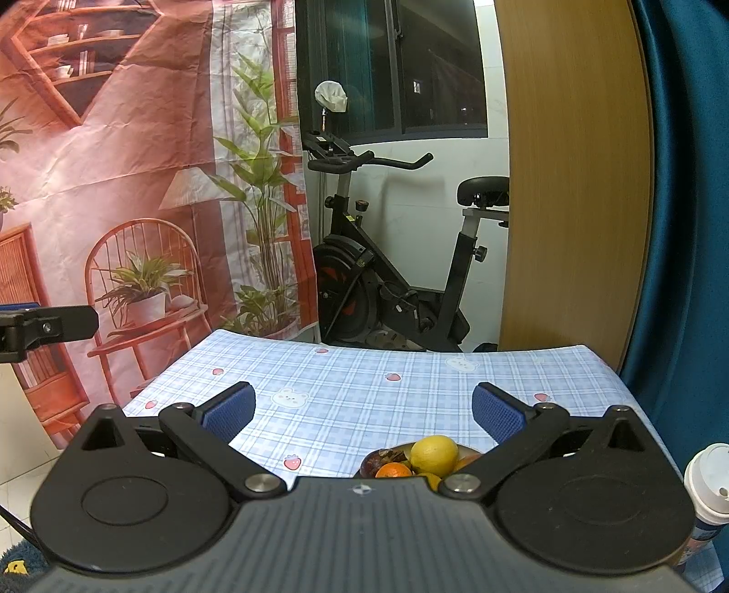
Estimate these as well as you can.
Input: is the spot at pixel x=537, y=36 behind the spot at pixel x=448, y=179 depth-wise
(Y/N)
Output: N
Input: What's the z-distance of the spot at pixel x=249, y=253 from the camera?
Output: The spot at pixel x=249, y=253 has a depth from the camera of 1.14 meters.
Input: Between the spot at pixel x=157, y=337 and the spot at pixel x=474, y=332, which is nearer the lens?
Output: Comparing how far the spot at pixel x=474, y=332 and the spot at pixel x=157, y=337 are from the camera, the nearer is the spot at pixel x=157, y=337.
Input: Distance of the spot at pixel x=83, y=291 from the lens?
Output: The distance between the lens and the spot at pixel x=83, y=291 is 0.71 meters.
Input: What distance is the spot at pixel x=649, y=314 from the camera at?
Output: Relative to the camera, the spot at pixel x=649, y=314 sits at a depth of 0.48 meters.
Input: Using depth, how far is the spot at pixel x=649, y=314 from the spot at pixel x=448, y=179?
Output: The distance separating the spot at pixel x=649, y=314 and the spot at pixel x=448, y=179 is roughly 0.96 meters.
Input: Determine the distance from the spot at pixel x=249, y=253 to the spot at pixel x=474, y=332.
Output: Straight-line distance, the spot at pixel x=249, y=253 to the spot at pixel x=474, y=332: 0.95 meters.
